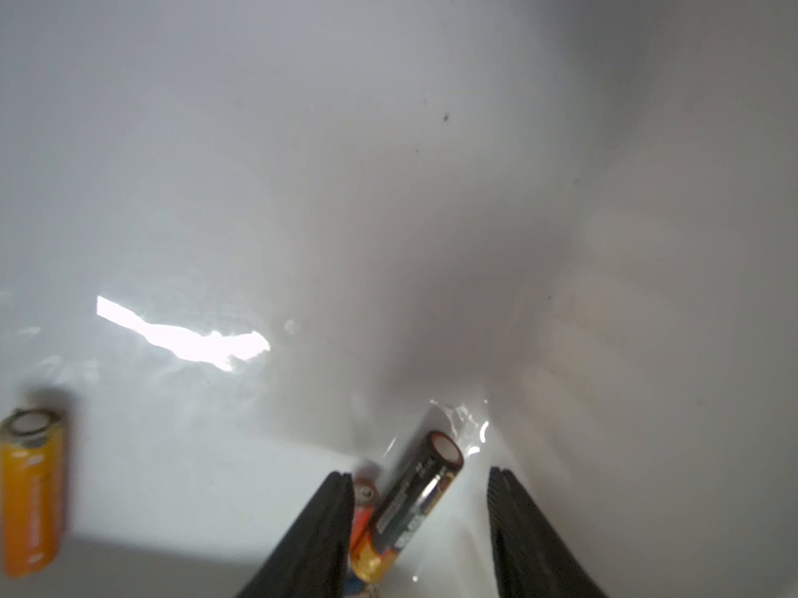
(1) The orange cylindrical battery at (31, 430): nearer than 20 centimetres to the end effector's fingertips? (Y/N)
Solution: Y.
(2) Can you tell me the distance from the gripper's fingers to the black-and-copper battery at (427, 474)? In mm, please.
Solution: ~10 millimetres.
